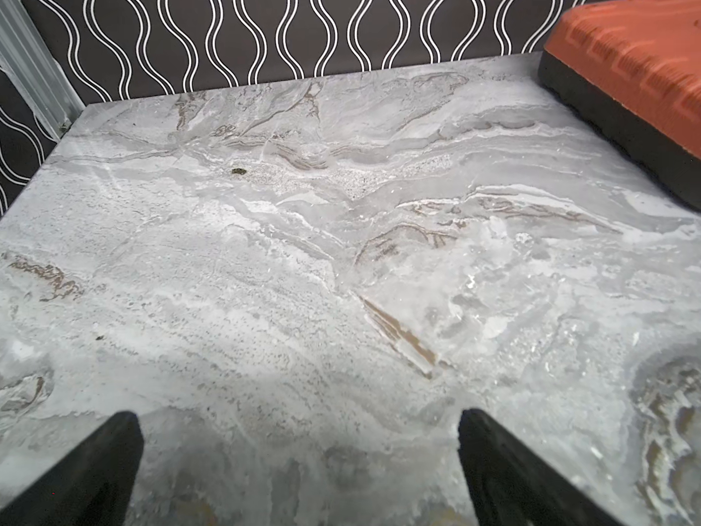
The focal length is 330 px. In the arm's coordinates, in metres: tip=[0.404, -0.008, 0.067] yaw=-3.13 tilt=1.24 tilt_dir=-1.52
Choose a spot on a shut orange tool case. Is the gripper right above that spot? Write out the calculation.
Shut orange tool case: pixel (683, 80)
Where the gripper would land: (316, 478)
Gap right in the picture ~ 0.227 m
Gap up in the picture ~ 0.169 m
Picture right, in the arm's axes = (cos(yaw), sin(yaw)) = (cos(-3.13), sin(-3.13)) = (-1.000, -0.012)
Picture up, in the arm's axes = (-sin(yaw), cos(yaw)) = (0.012, -1.000)
Move = gap right * picture right + gap up * picture up = 0.227 * (-1.000, -0.012) + 0.169 * (0.012, -1.000) = (-0.225, -0.172) m
Target = tip + move = (0.404, -0.008) + (-0.225, -0.172) = (0.179, -0.180) m
Length of the move = sqrt((-0.225)**2 + (-0.172)**2) = 0.283 m
Lined up (within 0.02 m)? 0.283 >= 0.02, so no
